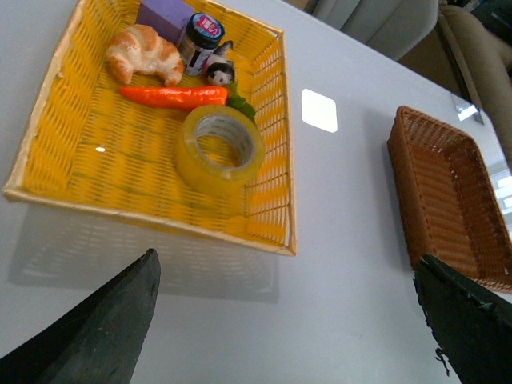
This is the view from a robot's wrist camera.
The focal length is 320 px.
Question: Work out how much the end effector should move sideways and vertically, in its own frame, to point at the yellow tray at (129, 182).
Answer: It's 15.3 centimeters to the left and 9.8 centimeters down in the gripper's frame.

